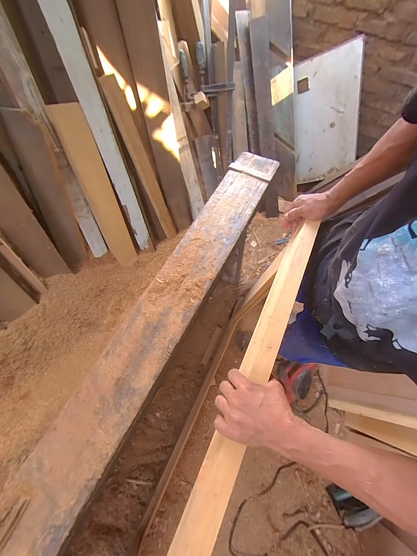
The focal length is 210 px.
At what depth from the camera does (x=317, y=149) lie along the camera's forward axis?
1.474m

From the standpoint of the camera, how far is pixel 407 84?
3.671ft

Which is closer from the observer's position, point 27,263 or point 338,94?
point 27,263

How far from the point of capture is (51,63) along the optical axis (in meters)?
0.645

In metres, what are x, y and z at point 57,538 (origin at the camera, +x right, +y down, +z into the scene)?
(-0.318, 0.551, 0.454)

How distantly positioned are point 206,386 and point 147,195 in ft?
3.351

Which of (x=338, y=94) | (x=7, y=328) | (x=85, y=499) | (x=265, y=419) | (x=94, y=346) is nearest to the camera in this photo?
(x=265, y=419)

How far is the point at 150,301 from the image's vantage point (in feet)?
2.232

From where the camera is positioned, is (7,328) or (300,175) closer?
(7,328)

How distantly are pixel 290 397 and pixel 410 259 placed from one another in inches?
39.71

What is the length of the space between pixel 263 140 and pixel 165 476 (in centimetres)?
184.0

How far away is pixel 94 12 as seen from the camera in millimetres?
675

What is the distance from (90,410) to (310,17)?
77.05 inches

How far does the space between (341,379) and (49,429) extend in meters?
1.168

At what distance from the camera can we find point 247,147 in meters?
1.253

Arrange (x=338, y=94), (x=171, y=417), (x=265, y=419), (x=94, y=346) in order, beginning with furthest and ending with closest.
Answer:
(x=338, y=94)
(x=171, y=417)
(x=94, y=346)
(x=265, y=419)

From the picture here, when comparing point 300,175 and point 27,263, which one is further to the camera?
point 300,175

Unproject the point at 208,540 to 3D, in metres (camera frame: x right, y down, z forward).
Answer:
(0.000, 0.380, 0.310)

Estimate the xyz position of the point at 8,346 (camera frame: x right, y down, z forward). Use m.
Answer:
(-0.756, 0.261, 0.813)

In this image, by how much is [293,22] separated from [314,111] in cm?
42.5

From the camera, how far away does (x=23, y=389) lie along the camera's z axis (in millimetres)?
839

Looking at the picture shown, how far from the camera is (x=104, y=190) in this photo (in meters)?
0.919

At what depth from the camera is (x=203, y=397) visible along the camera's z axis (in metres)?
1.099
